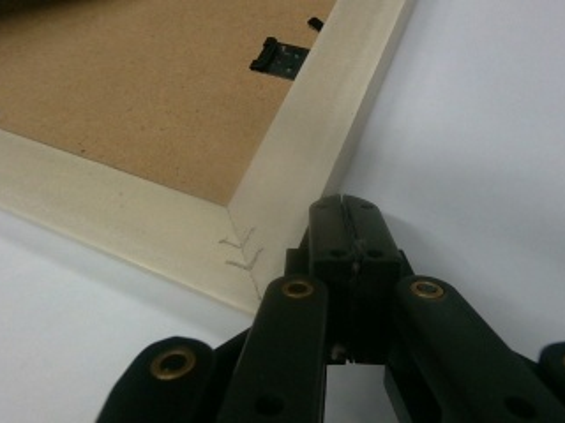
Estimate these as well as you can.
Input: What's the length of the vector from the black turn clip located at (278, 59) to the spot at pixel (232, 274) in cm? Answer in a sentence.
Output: The distance is about 10.3 centimeters.
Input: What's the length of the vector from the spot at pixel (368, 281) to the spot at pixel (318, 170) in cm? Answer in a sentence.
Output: The distance is about 5.9 centimeters.
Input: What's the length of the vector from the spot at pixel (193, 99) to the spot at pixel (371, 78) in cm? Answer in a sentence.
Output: The distance is about 7.6 centimeters.
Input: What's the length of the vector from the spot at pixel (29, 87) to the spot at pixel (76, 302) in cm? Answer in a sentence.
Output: The distance is about 10.8 centimeters.
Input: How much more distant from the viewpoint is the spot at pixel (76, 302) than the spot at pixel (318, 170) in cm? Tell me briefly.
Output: Close to 2.1 centimeters.
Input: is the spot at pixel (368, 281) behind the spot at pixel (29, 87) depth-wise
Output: No.
